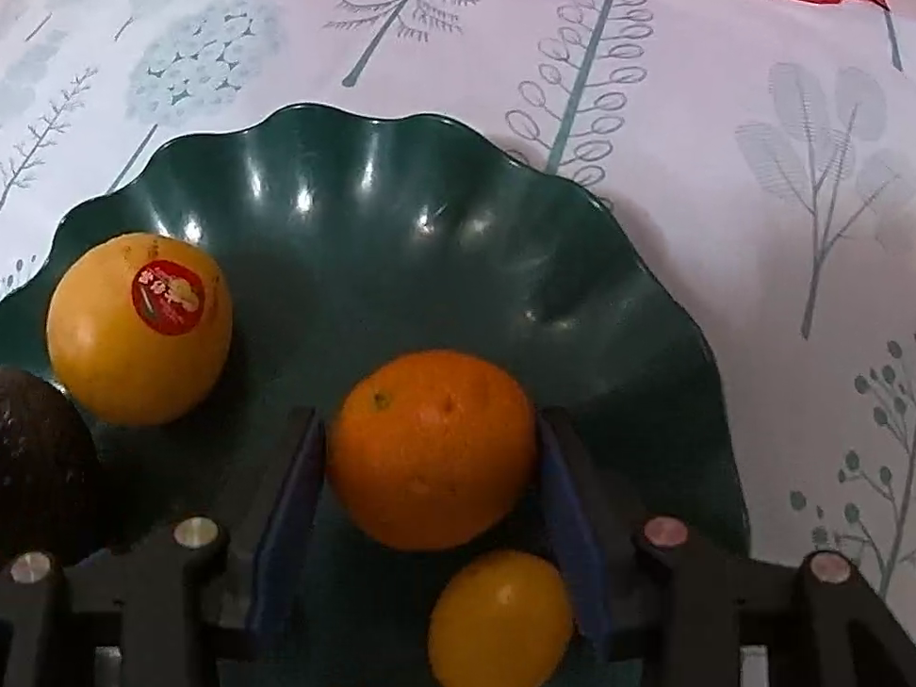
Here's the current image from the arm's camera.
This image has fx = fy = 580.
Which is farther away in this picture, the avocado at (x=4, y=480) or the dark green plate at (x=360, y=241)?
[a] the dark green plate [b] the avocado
a
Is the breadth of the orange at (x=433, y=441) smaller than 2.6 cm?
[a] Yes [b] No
b
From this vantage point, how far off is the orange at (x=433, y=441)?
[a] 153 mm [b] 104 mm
b
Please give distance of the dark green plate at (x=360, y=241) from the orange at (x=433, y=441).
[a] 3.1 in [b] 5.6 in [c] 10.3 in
a
